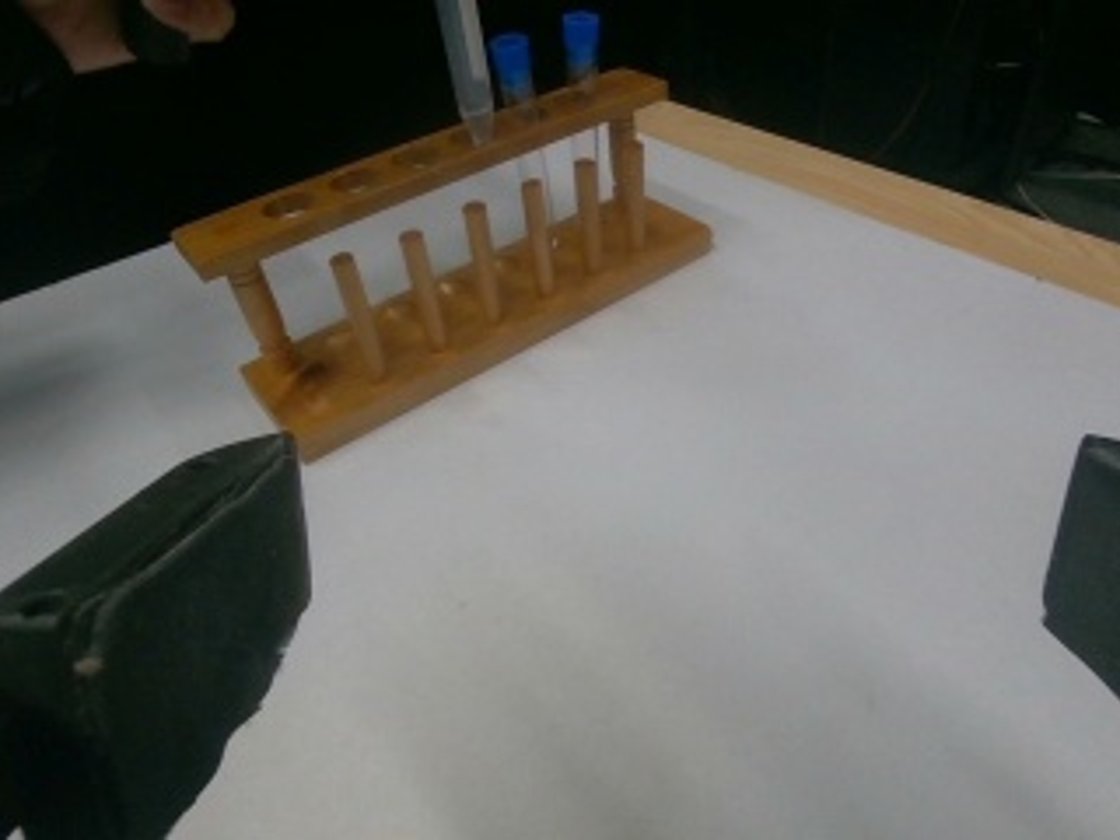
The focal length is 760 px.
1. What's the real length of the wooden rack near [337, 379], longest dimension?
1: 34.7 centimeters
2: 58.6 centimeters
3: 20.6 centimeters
3
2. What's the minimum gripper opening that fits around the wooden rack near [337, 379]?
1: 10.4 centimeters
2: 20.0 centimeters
1
